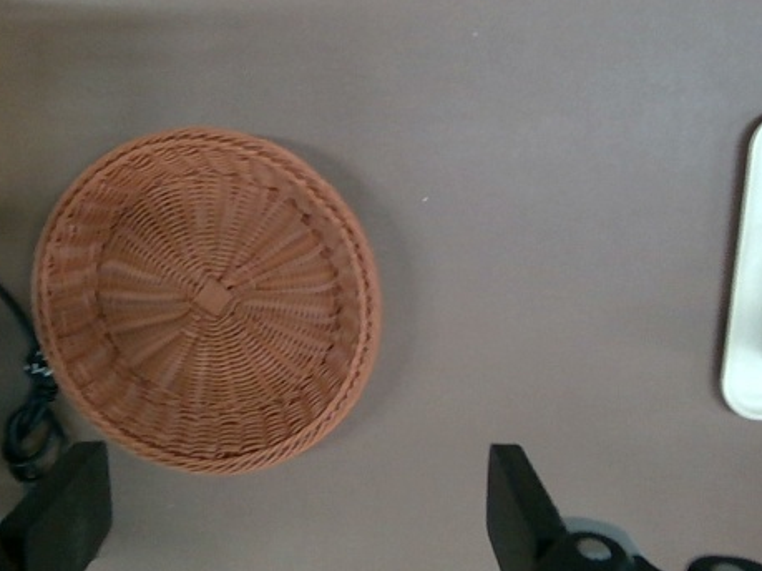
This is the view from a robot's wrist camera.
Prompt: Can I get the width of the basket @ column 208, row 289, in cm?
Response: 29.1 cm

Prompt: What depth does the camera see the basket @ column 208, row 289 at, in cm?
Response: 56.3 cm

